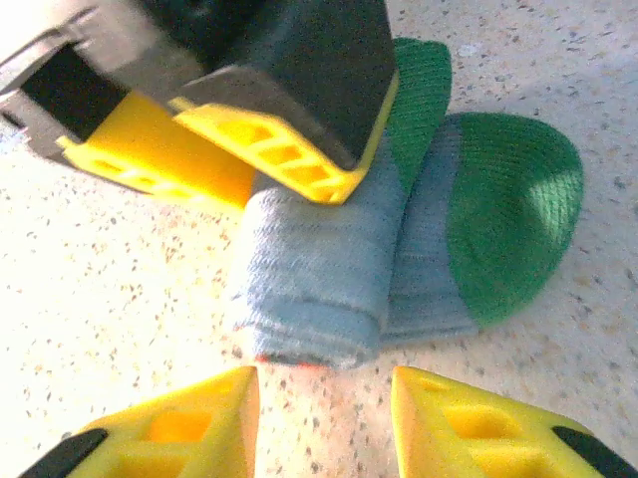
> Of pixel x=402, y=174 and pixel x=65, y=228, which one is farther from the camera? Format: JSON
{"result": "pixel x=65, y=228"}
> For pixel x=75, y=257 and pixel x=301, y=62, which is farther from the camera? Format: JSON
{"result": "pixel x=75, y=257"}
> Camera distance of pixel x=18, y=216, in m? Format: JSON
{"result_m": 0.195}
> Find the real distance, not the image one, between pixel x=18, y=216 and pixel x=409, y=26. Use m. Format: JSON
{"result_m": 0.213}
